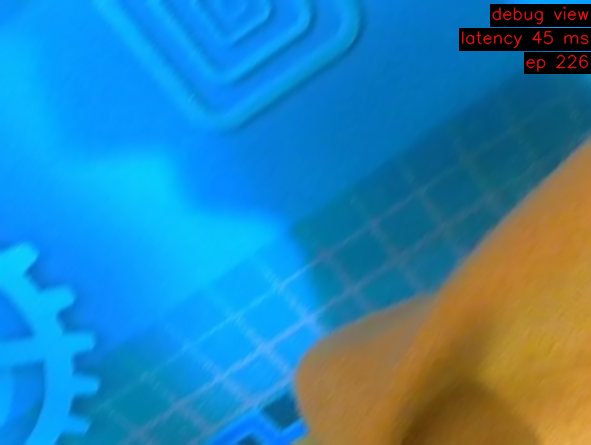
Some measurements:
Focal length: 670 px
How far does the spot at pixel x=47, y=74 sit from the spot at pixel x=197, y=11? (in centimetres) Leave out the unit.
8.7
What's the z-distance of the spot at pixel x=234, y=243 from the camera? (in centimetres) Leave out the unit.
43.2
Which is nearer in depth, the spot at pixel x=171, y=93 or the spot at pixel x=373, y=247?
spot at pixel x=171, y=93
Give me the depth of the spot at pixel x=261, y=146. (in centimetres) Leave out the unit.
40.4
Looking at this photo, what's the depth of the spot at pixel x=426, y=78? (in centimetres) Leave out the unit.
39.7
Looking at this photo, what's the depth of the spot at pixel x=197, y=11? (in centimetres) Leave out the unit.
36.3
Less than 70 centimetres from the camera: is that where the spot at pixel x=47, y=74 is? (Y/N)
Y
